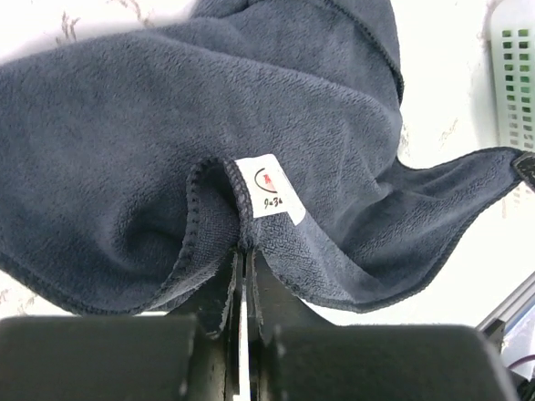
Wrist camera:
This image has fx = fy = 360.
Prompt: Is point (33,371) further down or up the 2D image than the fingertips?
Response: down

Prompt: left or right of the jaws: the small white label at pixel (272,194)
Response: right

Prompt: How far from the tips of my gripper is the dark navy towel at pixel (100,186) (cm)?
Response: 6.4 centimetres

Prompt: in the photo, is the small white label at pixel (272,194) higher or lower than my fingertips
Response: higher

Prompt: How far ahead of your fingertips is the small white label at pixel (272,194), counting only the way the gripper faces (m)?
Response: 0.013 metres

